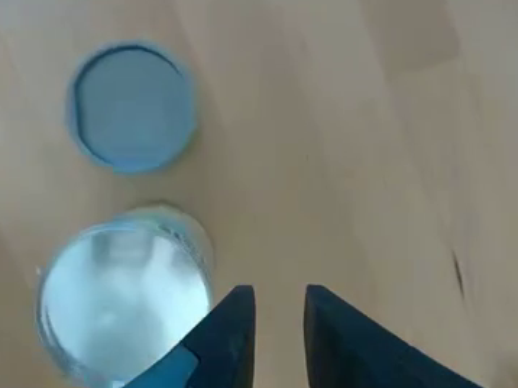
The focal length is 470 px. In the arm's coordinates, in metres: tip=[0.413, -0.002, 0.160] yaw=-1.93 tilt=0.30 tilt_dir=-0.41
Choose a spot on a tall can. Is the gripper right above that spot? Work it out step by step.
Tall can: at (120, 306)
Where the gripper would land: (246, 242)
Gap right in the picture ≈ -0.052 m
Gap up in the picture ≈ -0.016 m
Picture right, in the arm's axes = (cos(yaw), sin(yaw)) = (cos(-1.93), sin(-1.93)) = (-0.352, -0.936)
Picture up, in the arm's axes = (-sin(yaw), cos(yaw)) = (0.936, -0.352)
Move = gap right * picture right + gap up * picture up = -0.052 * (-0.352, -0.936) + (-0.016) * (0.936, -0.352) = (0.003, 0.054) m
Goal = tip + move = (0.413, -0.002) + (0.003, 0.054) = (0.416, 0.052) m
Distance to move = sqrt(0.003^2 + 0.054^2) = 0.054 m
Lined up (within 0.02 m)? 0.054 >= 0.02, so no
